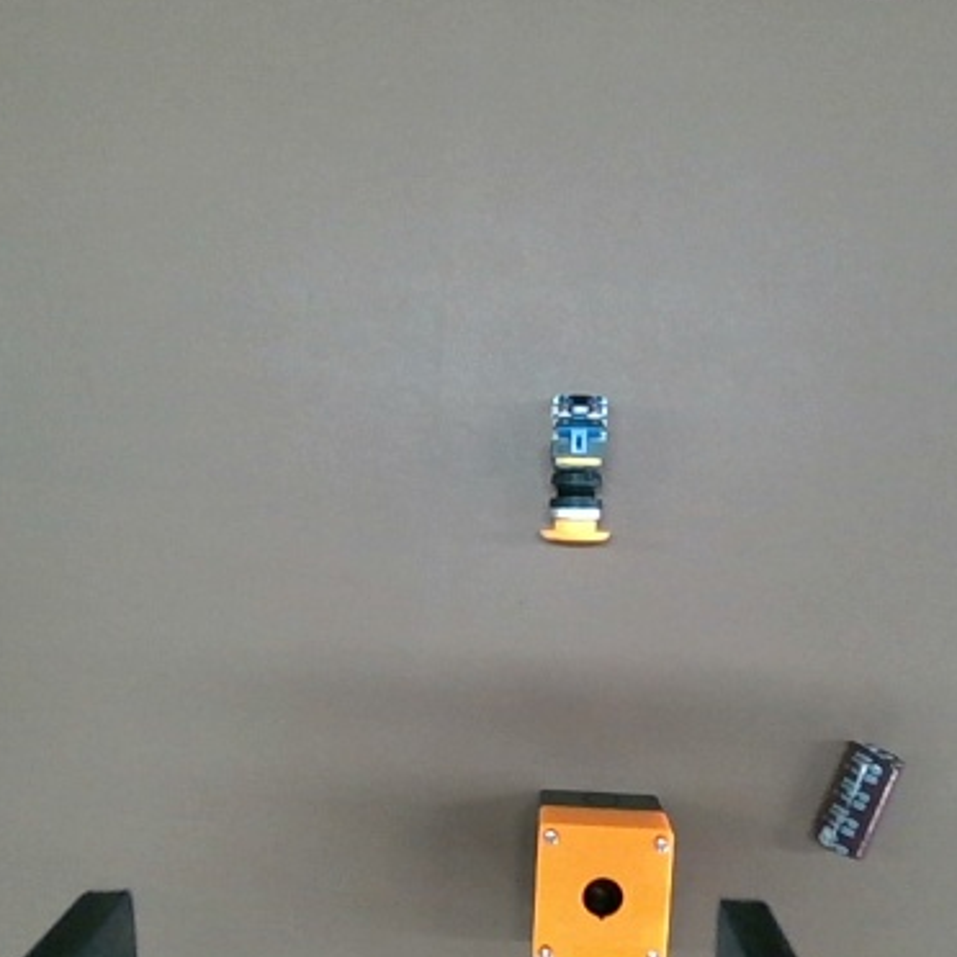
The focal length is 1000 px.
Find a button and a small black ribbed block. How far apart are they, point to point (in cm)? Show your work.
Button: pixel (580, 469), depth ≈ 54.3 cm
Small black ribbed block: pixel (855, 801), depth ≈ 55.9 cm
Offset across the image ≈ 24.3 cm
Depth offset = 55.9 - 54.3 = 1.6 cm
Straight-line distance = sqrt(offset across the image^2 + depth offset^2) = sqrt(24.3^2 + 1.6^2) = 24.4 cm
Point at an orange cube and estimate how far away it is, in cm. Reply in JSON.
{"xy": [605, 886], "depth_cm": 53.9}
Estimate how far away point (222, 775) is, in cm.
59.9
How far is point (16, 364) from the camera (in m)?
0.583
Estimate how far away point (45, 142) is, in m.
0.572
